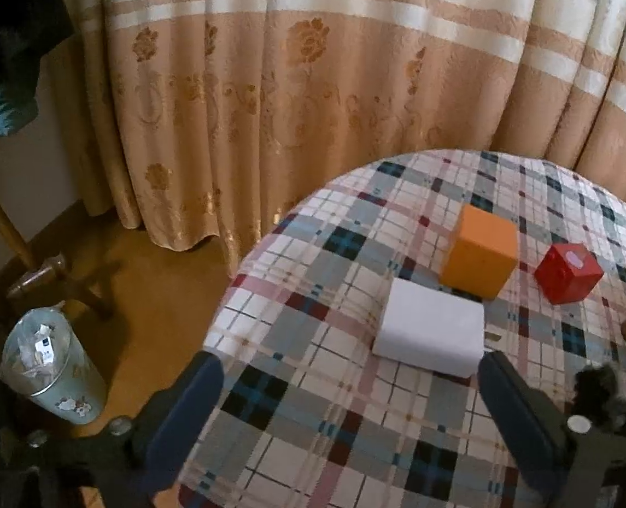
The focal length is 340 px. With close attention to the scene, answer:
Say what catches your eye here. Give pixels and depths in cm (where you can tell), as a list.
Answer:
- plaid tablecloth [338,442]: 12.0 cm
- orange cube [480,253]: 17.1 cm
- waste bin [53,365]
- flat white box [431,332]: 14.3 cm
- red cube [570,275]: 16.9 cm

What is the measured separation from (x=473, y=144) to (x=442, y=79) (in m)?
0.121

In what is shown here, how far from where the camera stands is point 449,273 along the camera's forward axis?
0.188 metres

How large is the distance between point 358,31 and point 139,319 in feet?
2.815

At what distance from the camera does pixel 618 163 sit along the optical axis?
0.311m

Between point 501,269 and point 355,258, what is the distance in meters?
0.087

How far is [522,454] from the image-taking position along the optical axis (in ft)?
0.205

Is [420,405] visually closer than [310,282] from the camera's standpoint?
Yes

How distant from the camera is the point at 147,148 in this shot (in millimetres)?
740

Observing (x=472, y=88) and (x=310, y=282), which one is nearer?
(x=310, y=282)

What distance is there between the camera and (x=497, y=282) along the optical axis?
0.177 m

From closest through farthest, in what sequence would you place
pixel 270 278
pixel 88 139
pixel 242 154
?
pixel 270 278, pixel 242 154, pixel 88 139

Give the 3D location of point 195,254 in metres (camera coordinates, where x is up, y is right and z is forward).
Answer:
(0.001, -0.364, 0.991)

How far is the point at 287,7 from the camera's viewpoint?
406 mm

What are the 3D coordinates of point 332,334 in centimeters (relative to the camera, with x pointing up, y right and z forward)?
(-3.9, 0.9, 15.7)

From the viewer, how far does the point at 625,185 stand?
32.0cm

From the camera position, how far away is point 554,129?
355 mm

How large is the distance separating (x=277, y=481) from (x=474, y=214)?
0.591ft
